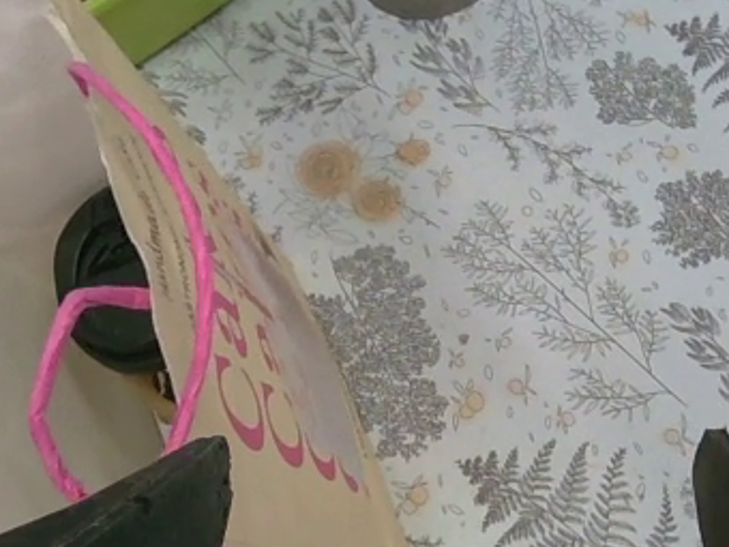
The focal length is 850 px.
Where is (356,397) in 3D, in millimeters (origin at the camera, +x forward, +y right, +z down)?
(481, -4, 71)

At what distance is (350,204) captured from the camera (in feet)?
1.737

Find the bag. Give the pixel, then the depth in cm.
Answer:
[213,361], 23.9 cm

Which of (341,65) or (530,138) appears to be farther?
(341,65)

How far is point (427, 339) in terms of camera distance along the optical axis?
482 millimetres

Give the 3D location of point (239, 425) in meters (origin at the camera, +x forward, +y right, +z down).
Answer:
(0.241, -0.035, 0.043)

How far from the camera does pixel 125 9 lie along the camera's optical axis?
549 millimetres

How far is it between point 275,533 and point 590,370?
25.9 cm

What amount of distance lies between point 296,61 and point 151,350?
0.914 ft

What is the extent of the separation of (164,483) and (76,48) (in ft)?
0.587

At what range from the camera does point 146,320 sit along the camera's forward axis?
37.1 centimetres

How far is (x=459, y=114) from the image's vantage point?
0.535 m

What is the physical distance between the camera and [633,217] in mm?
478

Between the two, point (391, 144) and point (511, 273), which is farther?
point (391, 144)

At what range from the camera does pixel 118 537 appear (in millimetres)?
105

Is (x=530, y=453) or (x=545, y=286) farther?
(x=545, y=286)

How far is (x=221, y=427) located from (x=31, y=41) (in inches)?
7.03

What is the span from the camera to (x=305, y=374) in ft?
1.177
